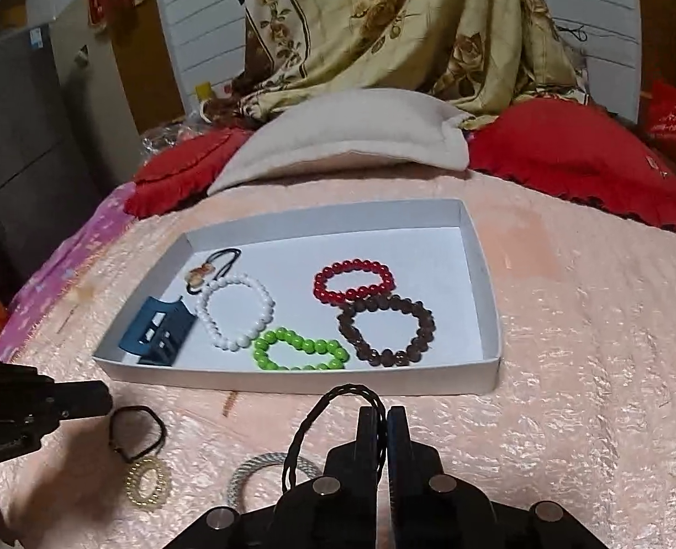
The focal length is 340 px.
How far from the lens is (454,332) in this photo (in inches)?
9.07

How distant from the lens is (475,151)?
1.580 ft

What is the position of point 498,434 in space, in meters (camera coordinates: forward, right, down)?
(0.162, 0.091, 0.089)

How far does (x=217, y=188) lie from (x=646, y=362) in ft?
2.045

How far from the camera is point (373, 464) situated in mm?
79

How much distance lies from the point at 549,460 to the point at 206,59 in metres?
1.559

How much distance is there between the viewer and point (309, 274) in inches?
12.62

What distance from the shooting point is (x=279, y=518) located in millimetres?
59

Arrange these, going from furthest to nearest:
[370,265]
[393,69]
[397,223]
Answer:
[393,69]
[397,223]
[370,265]

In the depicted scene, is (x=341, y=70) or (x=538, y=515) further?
(x=341, y=70)

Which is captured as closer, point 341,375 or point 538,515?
point 538,515

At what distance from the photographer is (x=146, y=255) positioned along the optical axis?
43.7 centimetres

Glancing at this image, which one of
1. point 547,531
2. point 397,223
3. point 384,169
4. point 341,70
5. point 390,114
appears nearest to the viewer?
point 547,531

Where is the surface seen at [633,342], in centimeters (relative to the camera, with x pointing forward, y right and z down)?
(18.1, 22.2, 4.1)

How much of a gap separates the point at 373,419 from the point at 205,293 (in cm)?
27.3

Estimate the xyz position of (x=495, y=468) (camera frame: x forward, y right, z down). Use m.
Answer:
(0.146, 0.084, 0.102)

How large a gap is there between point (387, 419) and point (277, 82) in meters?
1.149

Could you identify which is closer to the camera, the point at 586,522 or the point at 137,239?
the point at 586,522

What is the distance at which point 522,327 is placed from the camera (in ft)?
0.720

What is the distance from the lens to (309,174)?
1.801ft

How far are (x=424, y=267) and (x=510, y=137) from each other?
12.34 inches

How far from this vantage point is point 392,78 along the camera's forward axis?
79.8 centimetres

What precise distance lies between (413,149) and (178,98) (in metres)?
1.304
